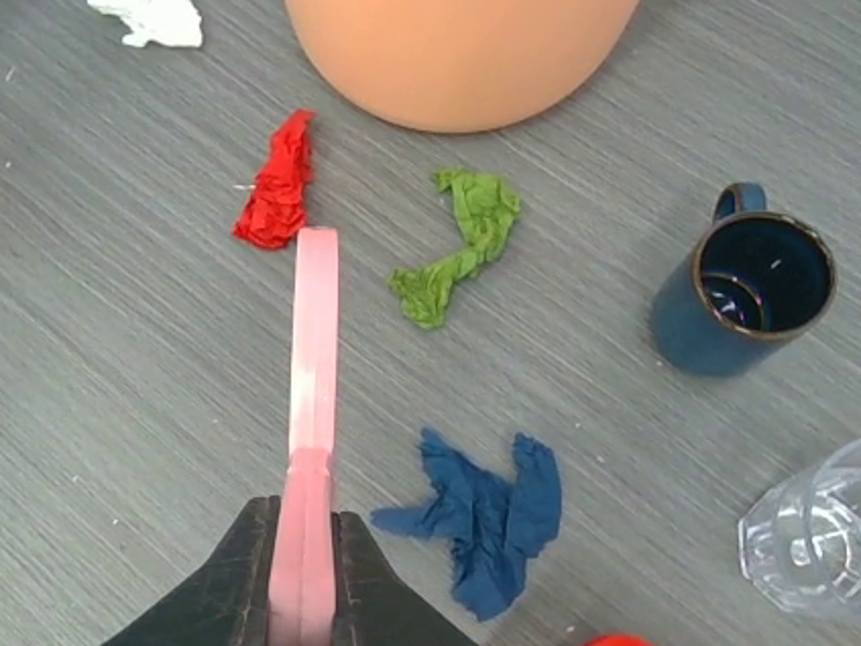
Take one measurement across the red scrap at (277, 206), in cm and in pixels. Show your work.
Actual size ≈ 7.4 cm
Opposite edges: (260, 247), (307, 136)
Size in the image = √((307 − 260)² + (247 − 136)²) = 121 px
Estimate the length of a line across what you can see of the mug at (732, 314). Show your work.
Actual size ≈ 8.5 cm
Opposite edges: (696, 373), (794, 218)
Size in the image = √((794 − 696)² + (373 − 218)²) = 183 px
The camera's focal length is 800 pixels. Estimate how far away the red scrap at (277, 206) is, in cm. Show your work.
Distance from the camera = focal length × actual size / size in the image = 800 × 7.4 / 121 = 48.9 cm
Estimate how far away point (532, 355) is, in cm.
44.2
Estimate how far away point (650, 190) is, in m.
0.458
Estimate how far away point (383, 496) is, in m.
0.431
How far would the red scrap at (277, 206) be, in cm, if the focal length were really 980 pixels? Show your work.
Distance from the camera = focal length × actual size / size in the image = 980 × 7.4 / 121 = 59.9 cm
